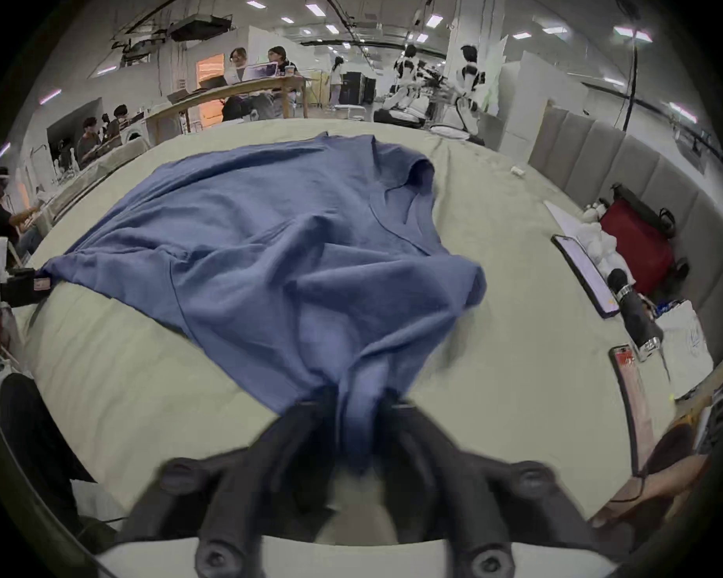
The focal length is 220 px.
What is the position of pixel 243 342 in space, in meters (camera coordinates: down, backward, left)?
(0.030, -0.112, 0.066)

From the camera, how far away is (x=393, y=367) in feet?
0.37

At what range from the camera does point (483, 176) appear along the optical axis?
0.41m

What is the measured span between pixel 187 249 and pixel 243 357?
0.12 meters

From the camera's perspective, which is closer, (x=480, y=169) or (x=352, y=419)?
(x=352, y=419)

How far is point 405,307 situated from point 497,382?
8.6 cm

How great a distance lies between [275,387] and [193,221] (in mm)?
200

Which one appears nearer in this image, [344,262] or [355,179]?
[344,262]

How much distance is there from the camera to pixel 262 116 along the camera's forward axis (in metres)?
1.75

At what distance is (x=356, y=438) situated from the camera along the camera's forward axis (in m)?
0.08

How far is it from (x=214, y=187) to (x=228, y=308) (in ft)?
0.81

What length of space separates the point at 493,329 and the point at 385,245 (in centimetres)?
11.3

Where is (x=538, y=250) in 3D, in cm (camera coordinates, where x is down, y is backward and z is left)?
(-5.4, -24.1, -24.3)

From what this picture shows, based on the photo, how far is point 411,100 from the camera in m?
2.60

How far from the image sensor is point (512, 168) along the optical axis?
529 millimetres

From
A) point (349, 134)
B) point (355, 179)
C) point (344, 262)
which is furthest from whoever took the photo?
point (349, 134)

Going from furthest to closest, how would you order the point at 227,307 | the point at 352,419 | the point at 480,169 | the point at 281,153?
1. the point at 480,169
2. the point at 281,153
3. the point at 227,307
4. the point at 352,419

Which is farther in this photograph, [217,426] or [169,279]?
[169,279]

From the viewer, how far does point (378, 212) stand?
21.9cm

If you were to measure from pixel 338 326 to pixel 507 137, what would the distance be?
3.21 meters

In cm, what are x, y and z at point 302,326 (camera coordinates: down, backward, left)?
(2.2, -12.3, 3.3)

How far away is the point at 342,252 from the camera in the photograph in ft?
0.49

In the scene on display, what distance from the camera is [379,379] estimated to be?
0.10 metres
